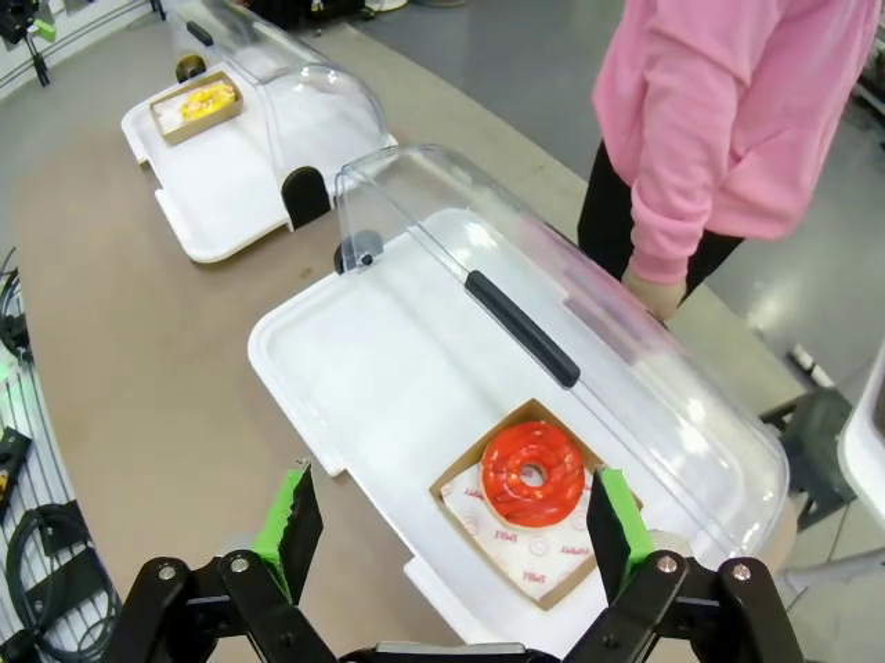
Counting pixel columns from the left edge, does the cardboard box @ x=188, y=130 come before the middle column?

Yes

If this photo were flipped top to bottom, which half would the part of the cardboard box @ x=188, y=130 appear in, right or left?

Left

